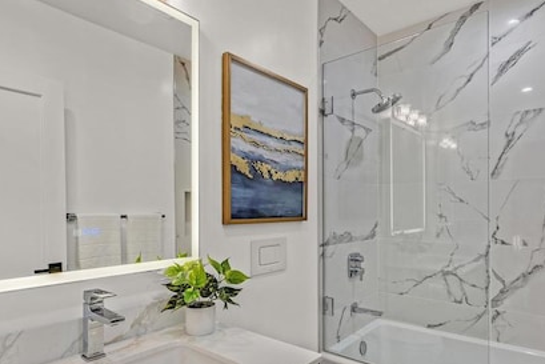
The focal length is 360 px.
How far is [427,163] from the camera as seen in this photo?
2092 mm

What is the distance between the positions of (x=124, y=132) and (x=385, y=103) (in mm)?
1613

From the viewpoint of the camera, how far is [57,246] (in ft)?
3.45

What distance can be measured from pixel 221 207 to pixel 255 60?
695 millimetres

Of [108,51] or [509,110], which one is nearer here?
[108,51]

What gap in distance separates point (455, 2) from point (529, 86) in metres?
0.70

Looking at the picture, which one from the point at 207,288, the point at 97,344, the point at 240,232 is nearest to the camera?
the point at 97,344

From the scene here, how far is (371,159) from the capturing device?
2.29m

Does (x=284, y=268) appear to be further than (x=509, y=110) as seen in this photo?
No

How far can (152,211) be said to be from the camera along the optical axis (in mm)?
1296

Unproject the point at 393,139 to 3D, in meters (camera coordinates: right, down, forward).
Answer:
(0.77, -0.26, 2.22)

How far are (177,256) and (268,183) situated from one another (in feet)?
1.80

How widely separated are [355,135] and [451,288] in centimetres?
109

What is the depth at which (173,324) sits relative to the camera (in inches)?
50.0

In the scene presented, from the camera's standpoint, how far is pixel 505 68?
212cm

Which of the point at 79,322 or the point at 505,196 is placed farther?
the point at 505,196

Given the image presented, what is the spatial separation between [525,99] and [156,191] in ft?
6.88

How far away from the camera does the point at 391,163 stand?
7.33ft

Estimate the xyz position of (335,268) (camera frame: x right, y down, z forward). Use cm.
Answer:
(38, 53, 210)

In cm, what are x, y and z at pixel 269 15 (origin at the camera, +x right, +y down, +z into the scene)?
(-1, -79, 178)

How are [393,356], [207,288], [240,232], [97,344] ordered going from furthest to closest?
1. [393,356]
2. [240,232]
3. [207,288]
4. [97,344]

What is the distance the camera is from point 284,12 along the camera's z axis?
1.87m

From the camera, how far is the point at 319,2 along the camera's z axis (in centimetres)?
213
